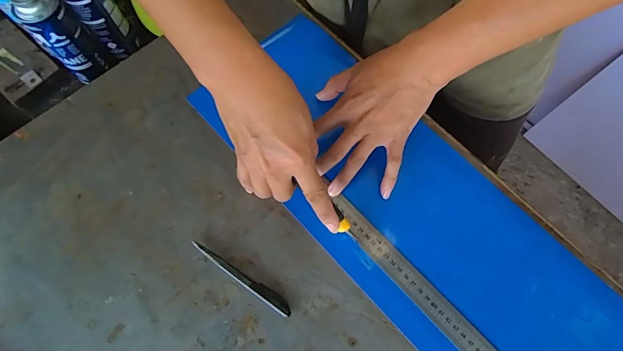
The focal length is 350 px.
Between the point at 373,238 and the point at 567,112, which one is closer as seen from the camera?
the point at 373,238

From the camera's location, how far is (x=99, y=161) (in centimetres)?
42.8

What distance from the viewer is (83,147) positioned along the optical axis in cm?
43.4

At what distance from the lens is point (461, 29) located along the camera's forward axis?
321mm

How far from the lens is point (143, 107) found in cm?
45.3

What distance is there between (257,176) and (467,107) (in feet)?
1.190

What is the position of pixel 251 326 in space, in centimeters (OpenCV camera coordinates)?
(-6.3, 15.9, 37.1)

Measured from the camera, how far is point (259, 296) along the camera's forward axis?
378 mm

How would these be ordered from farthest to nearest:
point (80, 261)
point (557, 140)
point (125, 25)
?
point (557, 140), point (125, 25), point (80, 261)

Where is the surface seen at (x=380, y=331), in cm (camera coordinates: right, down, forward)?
(7.3, 16.4, 37.1)

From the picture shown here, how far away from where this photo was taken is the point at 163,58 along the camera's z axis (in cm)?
46.8

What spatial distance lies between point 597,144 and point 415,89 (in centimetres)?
166.2

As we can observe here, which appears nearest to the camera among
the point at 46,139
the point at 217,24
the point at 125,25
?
the point at 217,24

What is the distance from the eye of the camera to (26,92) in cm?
63.3

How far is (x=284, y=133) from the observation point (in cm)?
30.6

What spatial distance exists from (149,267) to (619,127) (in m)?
1.887

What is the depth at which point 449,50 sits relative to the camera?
0.335m

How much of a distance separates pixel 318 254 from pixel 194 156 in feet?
0.627

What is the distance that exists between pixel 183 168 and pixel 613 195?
5.636 ft

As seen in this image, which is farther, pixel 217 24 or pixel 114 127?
pixel 114 127

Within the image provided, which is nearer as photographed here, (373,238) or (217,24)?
(217,24)

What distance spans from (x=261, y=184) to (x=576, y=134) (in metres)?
1.735

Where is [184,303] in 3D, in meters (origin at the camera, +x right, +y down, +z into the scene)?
(-0.136, 0.137, 0.379)
